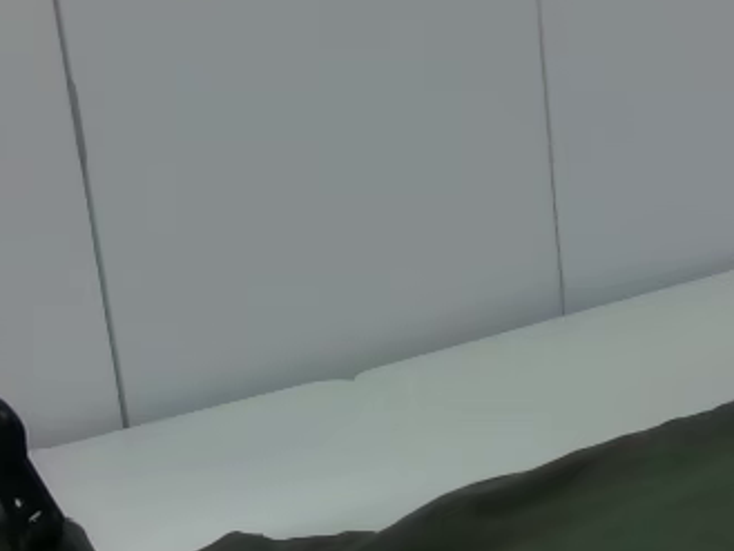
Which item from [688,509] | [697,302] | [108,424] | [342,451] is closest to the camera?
[688,509]

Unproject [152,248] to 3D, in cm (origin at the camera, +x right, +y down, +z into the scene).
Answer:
(-14.5, -1.8, 91.4)

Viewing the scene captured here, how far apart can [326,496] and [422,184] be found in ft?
1.28

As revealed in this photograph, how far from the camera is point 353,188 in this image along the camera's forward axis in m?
0.99

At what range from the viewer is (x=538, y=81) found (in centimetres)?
107.5

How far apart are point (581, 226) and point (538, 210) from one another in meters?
0.04

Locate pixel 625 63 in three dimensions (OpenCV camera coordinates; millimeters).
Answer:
(210, -172, 1118)

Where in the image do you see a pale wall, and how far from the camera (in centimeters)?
(275, 74), 95.1 centimeters

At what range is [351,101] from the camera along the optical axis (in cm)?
98.6

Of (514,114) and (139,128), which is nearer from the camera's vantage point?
(139,128)

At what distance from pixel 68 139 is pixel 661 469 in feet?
1.46

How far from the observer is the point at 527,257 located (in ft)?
3.57

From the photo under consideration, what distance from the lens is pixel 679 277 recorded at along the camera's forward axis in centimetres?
117.0

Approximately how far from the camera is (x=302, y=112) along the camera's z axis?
3.167ft

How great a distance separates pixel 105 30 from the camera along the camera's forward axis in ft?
2.90

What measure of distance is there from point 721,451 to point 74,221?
17.40 inches

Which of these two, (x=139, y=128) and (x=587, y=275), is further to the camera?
(x=587, y=275)

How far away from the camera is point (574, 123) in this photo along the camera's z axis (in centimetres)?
109.9
